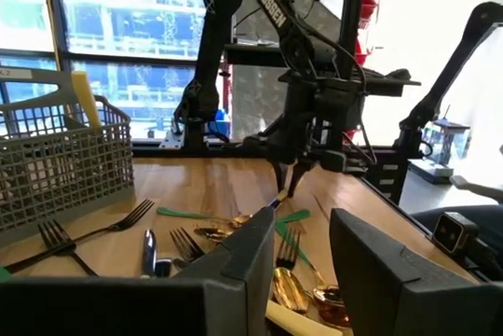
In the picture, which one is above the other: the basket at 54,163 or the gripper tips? The basket at 54,163
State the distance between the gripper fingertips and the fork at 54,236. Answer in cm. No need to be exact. 43 centimeters
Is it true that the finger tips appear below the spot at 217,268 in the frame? No
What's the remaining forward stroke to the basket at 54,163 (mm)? 289 millimeters
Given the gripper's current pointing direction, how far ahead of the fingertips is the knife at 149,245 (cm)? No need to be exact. 24 centimeters
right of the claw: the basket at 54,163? No
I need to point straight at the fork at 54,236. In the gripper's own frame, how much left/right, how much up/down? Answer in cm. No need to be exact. 31 centimeters to the left / 16 centimeters down
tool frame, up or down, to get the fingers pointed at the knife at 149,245 Down
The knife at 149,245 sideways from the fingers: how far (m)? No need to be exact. 0.18 meters to the left
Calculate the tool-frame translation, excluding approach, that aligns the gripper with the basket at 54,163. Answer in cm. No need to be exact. 31 centimeters to the left / 7 centimeters down
